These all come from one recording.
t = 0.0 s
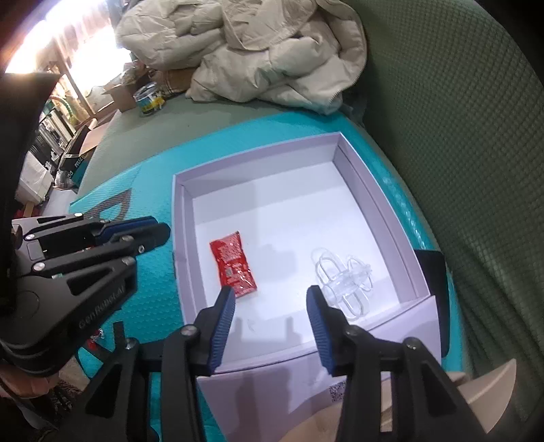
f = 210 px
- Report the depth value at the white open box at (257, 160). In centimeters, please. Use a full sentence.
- The image puts the white open box at (257, 160) at a depth of 24.9 cm.
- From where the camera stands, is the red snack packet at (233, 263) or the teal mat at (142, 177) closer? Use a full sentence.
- Looking at the red snack packet at (233, 263) and the teal mat at (142, 177), the camera sits closer to the red snack packet.
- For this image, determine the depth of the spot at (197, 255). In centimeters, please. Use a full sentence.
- From the lens, the spot at (197, 255) is about 23.7 cm away.
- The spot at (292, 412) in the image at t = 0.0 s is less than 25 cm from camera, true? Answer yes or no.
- yes
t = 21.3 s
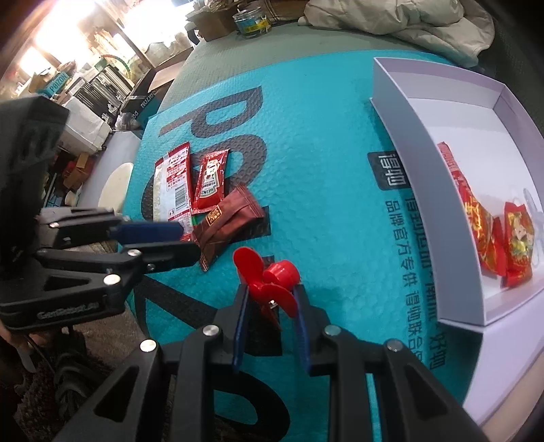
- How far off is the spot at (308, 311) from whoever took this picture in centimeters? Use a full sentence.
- The distance between the camera and the spot at (308, 311) comes out to 9.3 cm.
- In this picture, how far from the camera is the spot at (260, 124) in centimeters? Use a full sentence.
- Looking through the camera, the spot at (260, 124) is about 20.3 cm away.
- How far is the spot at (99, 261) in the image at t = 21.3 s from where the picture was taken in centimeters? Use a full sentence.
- The image puts the spot at (99, 261) in the image at t = 21.3 s at a depth of 7.7 cm.
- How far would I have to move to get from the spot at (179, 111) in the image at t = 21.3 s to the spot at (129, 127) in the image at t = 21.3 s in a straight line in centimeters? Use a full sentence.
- The spot at (129, 127) in the image at t = 21.3 s lies at a distance from the spot at (179, 111) in the image at t = 21.3 s of about 88.6 cm.
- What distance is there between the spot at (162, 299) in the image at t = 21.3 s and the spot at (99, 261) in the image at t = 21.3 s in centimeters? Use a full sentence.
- The direct distance between the spot at (162, 299) in the image at t = 21.3 s and the spot at (99, 261) in the image at t = 21.3 s works out to 11.1 cm.
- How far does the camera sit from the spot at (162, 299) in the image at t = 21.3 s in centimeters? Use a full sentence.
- From where the picture was taken, the spot at (162, 299) in the image at t = 21.3 s is about 17.5 cm away.
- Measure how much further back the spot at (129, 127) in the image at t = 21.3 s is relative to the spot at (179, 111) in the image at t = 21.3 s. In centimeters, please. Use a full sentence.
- The offset in depth of the spot at (129, 127) in the image at t = 21.3 s relative to the spot at (179, 111) in the image at t = 21.3 s is 53.7 cm.
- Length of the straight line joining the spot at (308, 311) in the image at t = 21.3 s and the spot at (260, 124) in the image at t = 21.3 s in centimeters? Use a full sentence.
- The distance from the spot at (308, 311) in the image at t = 21.3 s to the spot at (260, 124) in the image at t = 21.3 s is 19.2 cm.
